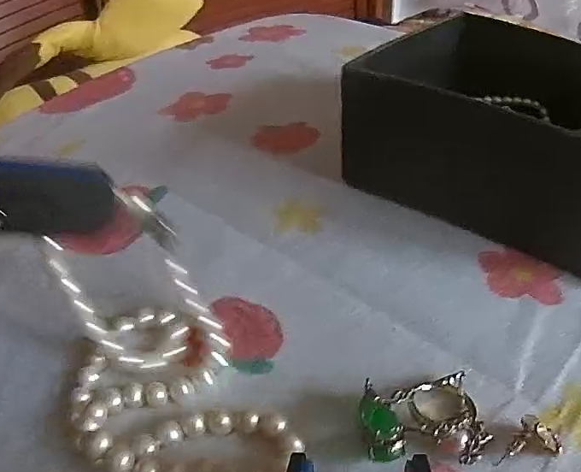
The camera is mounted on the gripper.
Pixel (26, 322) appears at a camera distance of 18.5 cm.
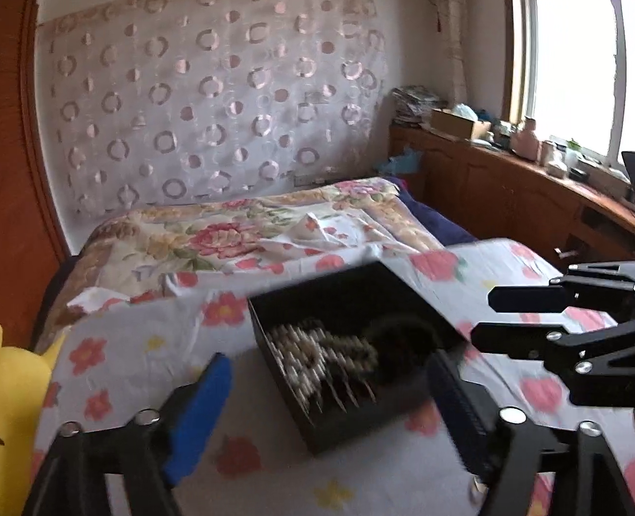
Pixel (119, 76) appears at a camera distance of 129.5 cm.
